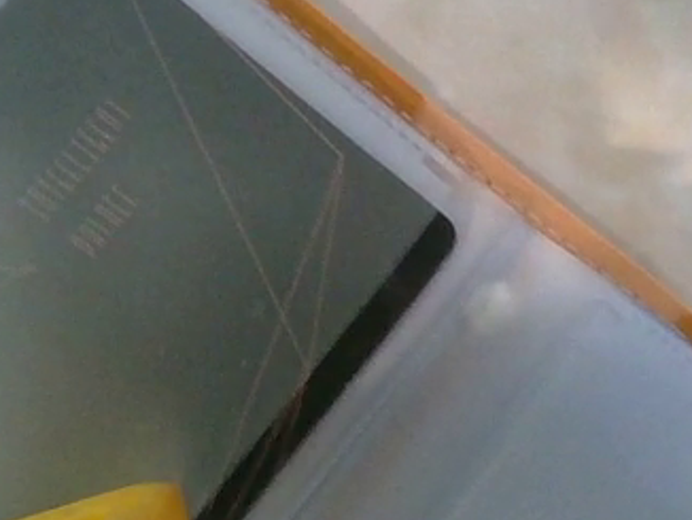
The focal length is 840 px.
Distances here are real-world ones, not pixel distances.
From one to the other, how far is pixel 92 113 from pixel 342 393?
0.041 metres

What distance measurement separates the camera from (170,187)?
0.301 feet

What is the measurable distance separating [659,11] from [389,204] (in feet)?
0.151

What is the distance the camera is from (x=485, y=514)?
101 millimetres

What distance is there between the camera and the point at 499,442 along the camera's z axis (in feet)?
0.327

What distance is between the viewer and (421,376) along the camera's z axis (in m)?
0.097

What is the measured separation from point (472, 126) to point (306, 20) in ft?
0.081

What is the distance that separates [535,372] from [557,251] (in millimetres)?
15

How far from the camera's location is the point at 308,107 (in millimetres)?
92

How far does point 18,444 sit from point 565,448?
62 mm

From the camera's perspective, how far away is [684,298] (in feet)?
0.354

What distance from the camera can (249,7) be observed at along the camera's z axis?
92 mm

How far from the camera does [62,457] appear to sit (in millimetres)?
95

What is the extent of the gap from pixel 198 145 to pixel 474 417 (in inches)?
1.75

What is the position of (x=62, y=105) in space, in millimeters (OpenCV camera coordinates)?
(-29, -16, 91)

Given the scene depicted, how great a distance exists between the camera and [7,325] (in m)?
0.093

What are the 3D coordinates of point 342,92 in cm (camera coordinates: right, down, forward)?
(0.0, -1.9, 9.3)

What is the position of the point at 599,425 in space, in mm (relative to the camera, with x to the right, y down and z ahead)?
(31, 20, 100)
